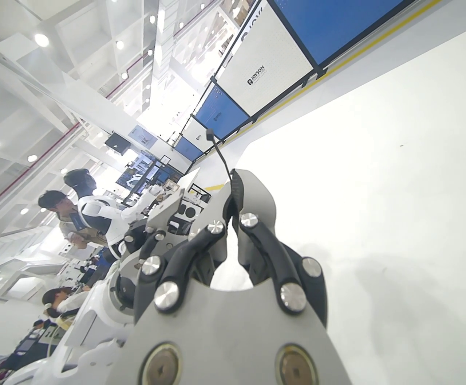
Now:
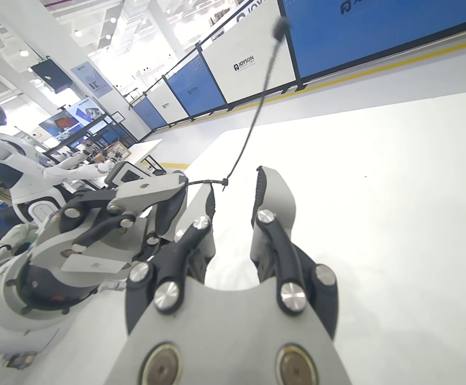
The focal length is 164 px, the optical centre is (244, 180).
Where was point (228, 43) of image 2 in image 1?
[238, 64]
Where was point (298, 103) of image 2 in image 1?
[322, 89]
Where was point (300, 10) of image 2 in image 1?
[297, 4]
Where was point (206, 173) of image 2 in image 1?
hidden
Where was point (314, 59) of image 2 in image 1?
[325, 41]
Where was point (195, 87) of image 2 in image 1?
[218, 113]
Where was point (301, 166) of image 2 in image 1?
[329, 153]
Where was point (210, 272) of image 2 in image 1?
hidden
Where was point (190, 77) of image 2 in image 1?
[212, 107]
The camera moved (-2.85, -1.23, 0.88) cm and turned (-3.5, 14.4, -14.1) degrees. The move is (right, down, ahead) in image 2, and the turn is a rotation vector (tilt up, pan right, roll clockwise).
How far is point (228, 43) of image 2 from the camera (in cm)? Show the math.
In image 1: (238, 64)
Lens distortion: small
Corrected for the turn = (238, 64) rotated by (3.5, -14.4, 14.1) degrees = (227, 43)
Shift in x = 227 - 228 = -1 px, too small to triangulate
Depth ≈ 219.1 cm
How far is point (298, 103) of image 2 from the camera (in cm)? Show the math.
In image 1: (322, 89)
Lens distortion: small
Corrected for the turn = (322, 89) rotated by (3.5, -14.4, 14.1) degrees = (297, 101)
Shift in y = 101 - 103 = -2 px, too small to triangulate
Depth ≈ 196.2 cm
